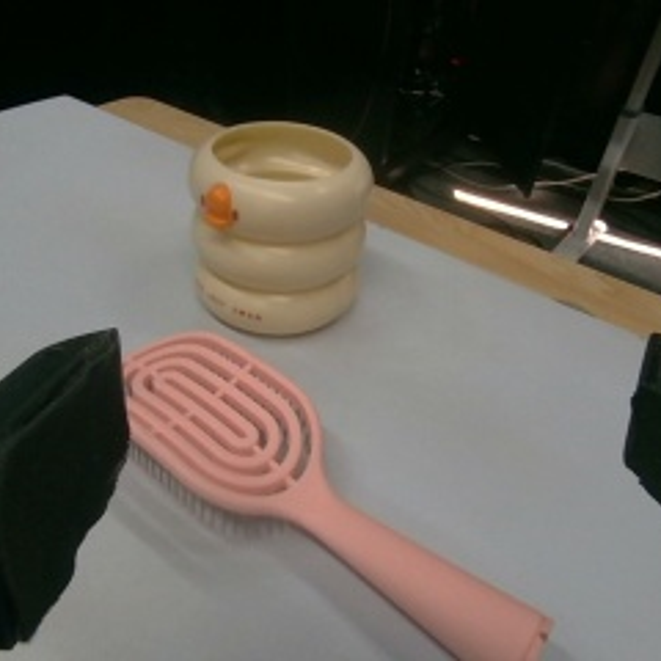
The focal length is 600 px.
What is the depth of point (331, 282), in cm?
34.5
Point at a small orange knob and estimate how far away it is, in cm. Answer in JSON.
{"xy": [221, 213], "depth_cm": 30.4}
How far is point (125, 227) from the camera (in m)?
0.44
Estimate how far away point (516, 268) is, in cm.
48.0
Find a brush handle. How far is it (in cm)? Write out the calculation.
Pixel: (480, 623)
Endpoints: (399, 607), (432, 552)
Size in the image = sqrt((432 - 399)**2 + (607 - 552)**2) = 64 px
Actual size ~ 2.3 cm
Depth = focal length * actual size / size in the image = 600 * 2.3 / 64 = 21.6 cm
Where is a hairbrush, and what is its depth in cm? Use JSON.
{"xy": [224, 425], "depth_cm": 26.4}
